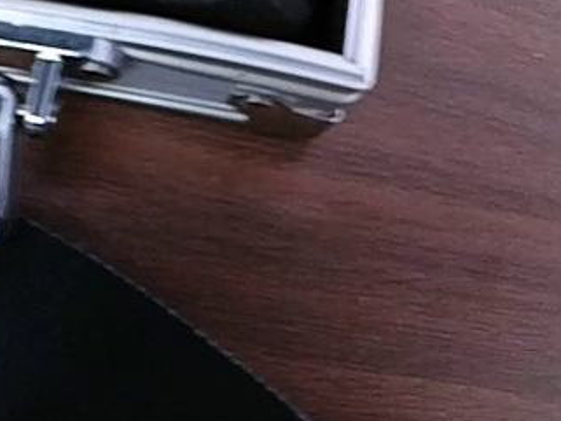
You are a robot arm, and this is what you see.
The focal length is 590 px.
**Question:** Find the distance between the spot at (124, 241) and the camera. Measure in cm.
**Answer:** 10.6 cm

**Question:** Find the distance between the spot at (367, 34) and the camera. Measure in cm.
**Answer:** 8.8 cm

**Question:** Find the distance between the spot at (273, 100) and the camera. Measure in cm.
**Answer:** 9.7 cm

